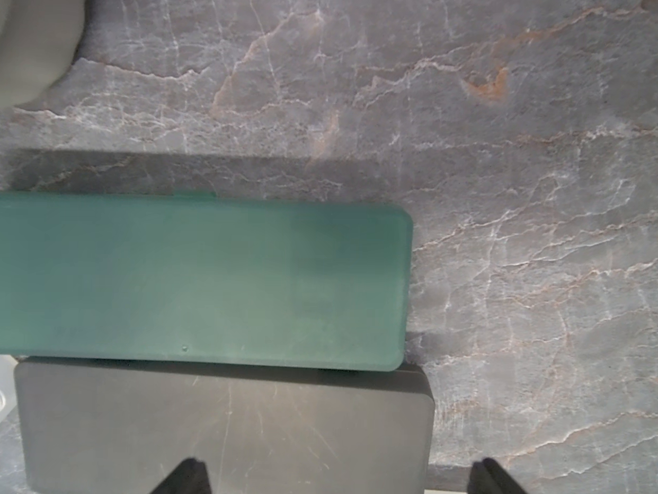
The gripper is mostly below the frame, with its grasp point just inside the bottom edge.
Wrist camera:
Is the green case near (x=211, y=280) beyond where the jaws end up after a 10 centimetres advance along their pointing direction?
no
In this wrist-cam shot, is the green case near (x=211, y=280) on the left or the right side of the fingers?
left
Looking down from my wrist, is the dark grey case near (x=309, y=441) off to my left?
yes
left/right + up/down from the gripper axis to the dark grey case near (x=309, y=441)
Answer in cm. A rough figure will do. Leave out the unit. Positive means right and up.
-1, -5
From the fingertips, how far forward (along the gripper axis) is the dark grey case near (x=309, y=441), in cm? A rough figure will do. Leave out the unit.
5
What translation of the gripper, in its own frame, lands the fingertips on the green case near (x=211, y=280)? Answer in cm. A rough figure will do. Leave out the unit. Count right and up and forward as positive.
-5, 2, 7
